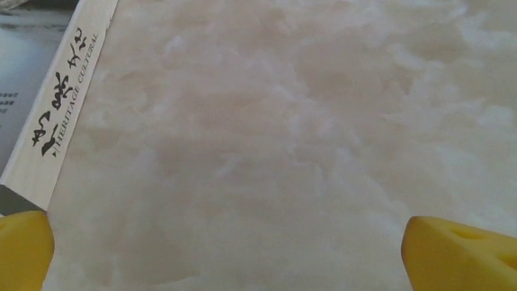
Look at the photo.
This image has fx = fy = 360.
Would the gripper still be short of the book near 4,56 after advancing 56 mm in the direction it points?
(1) Yes
(2) No
(1) Yes
What lateral offset do the fingertips have to make up to be aligned with the book near 4,56?
(1) right: 134 mm
(2) left: 134 mm
(2) left: 134 mm
